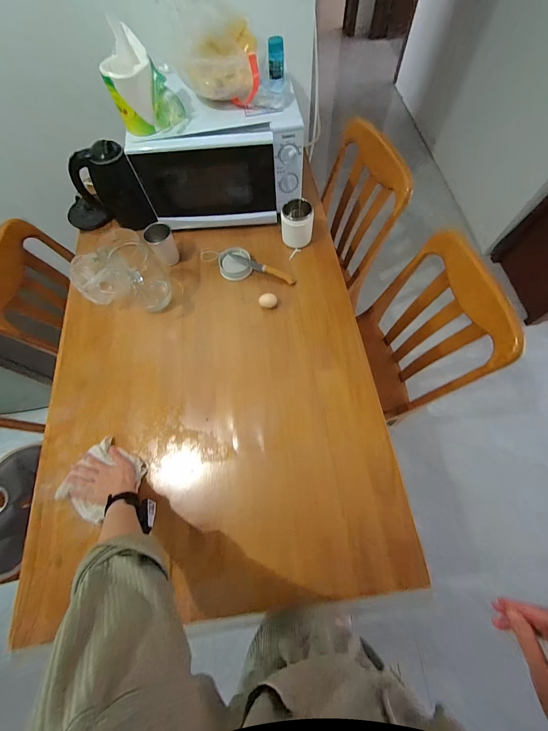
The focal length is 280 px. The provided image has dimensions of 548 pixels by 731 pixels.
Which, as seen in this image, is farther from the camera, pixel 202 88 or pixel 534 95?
pixel 534 95

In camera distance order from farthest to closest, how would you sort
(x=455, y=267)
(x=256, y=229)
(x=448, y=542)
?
(x=448, y=542), (x=256, y=229), (x=455, y=267)

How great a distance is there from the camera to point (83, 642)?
25.8cm

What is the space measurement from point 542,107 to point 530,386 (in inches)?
57.40

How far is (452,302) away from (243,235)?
67.0 cm

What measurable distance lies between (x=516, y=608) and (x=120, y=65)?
117.5 cm

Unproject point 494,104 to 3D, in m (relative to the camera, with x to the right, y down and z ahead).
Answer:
(1.312, -1.558, 1.680)

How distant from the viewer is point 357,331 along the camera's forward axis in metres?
0.75

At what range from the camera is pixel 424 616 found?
1.20 meters

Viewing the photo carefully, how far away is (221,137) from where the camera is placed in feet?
2.37

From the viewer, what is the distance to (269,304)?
785 millimetres

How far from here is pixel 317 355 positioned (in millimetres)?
742

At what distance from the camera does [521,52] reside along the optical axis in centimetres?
144.5

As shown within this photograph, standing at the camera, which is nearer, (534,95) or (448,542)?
(448,542)

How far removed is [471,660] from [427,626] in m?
0.16

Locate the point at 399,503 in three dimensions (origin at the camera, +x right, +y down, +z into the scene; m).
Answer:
(0.266, 0.291, 0.595)

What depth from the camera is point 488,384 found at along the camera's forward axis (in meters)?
1.56

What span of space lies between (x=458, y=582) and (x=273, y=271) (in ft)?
4.86

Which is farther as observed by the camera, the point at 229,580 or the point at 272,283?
the point at 272,283

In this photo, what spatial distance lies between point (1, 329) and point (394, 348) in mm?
1306

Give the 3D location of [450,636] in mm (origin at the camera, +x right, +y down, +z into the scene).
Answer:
(708, 1085, 1130)

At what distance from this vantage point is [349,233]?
1195mm

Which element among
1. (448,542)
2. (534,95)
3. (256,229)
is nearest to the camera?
(256,229)
